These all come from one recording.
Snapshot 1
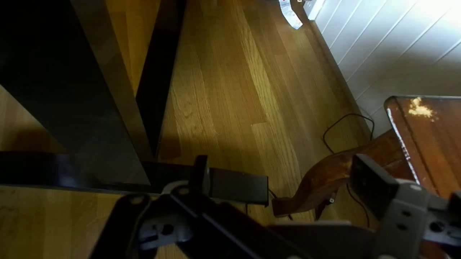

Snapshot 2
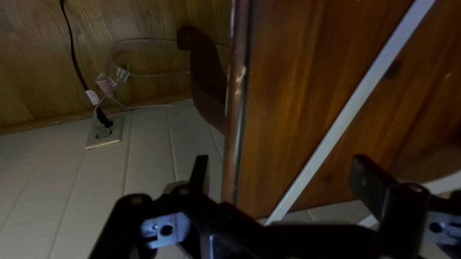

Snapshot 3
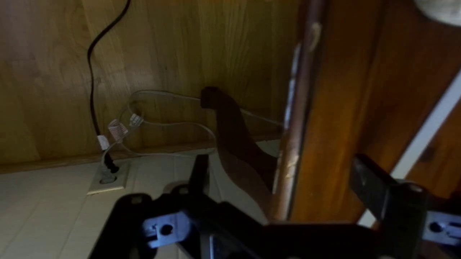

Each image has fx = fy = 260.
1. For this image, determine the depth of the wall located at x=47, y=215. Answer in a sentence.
The distance between the camera and the wall located at x=47, y=215 comes out to 45.2 cm.
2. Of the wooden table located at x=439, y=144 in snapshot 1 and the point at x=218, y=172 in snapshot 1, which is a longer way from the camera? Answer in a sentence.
Of the wooden table located at x=439, y=144 in snapshot 1 and the point at x=218, y=172 in snapshot 1, the more distant from the viewpoint is the point at x=218, y=172 in snapshot 1.
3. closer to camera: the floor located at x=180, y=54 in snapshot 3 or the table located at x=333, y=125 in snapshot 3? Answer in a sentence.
Measured from the camera, the closer of the floor located at x=180, y=54 in snapshot 3 and the table located at x=333, y=125 in snapshot 3 is the table.
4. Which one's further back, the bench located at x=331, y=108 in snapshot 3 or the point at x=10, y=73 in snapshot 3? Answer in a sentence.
Comparing how far the bench located at x=331, y=108 in snapshot 3 and the point at x=10, y=73 in snapshot 3 are from the camera, the farther is the point at x=10, y=73 in snapshot 3.
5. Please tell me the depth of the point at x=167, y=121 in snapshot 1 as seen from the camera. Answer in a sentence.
The range from the camera to the point at x=167, y=121 in snapshot 1 is 81.2 cm.
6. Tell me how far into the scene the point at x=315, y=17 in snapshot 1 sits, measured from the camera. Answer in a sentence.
The distance between the camera and the point at x=315, y=17 in snapshot 1 comes out to 108.6 cm.
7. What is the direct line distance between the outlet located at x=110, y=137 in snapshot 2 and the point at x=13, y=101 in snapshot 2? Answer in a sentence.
The outlet located at x=110, y=137 in snapshot 2 and the point at x=13, y=101 in snapshot 2 are 24.4 cm apart.
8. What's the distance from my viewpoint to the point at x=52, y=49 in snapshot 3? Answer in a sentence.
The point at x=52, y=49 in snapshot 3 is at a depth of 52.3 cm.
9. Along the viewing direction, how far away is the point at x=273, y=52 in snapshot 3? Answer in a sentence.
Looking through the camera, the point at x=273, y=52 in snapshot 3 is about 62.7 cm away.
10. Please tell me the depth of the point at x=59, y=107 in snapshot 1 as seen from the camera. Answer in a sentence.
The point at x=59, y=107 in snapshot 1 lies at roughly 28.5 cm from the camera.
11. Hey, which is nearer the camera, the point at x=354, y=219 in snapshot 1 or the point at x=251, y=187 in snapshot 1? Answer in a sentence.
Of the point at x=354, y=219 in snapshot 1 and the point at x=251, y=187 in snapshot 1, the camera is closer to the point at x=251, y=187 in snapshot 1.
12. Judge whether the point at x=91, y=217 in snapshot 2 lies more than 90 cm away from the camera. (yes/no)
No.
